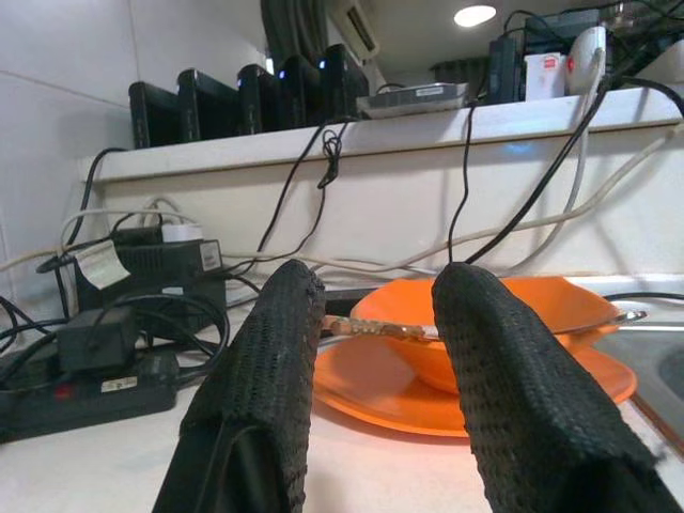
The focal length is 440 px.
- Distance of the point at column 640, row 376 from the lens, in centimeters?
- The distance from the camera to the point at column 640, row 376 is 33.1 cm.
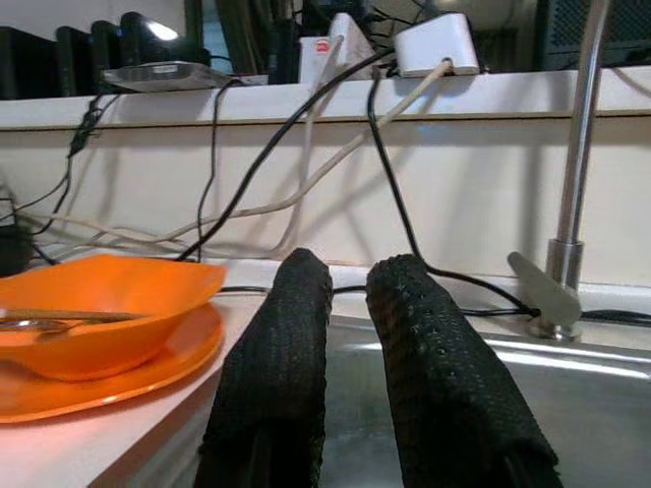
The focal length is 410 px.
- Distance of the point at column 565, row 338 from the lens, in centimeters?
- The distance from the camera to the point at column 565, row 338 is 36.1 cm.
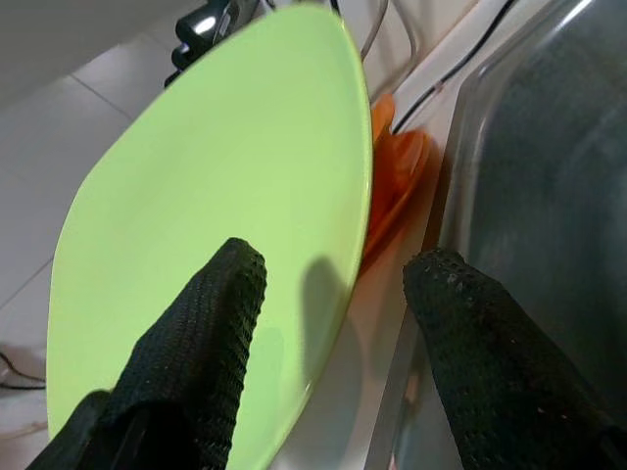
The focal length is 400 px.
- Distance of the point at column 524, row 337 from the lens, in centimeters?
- The distance from the camera to the point at column 524, row 337 is 6.7 cm.
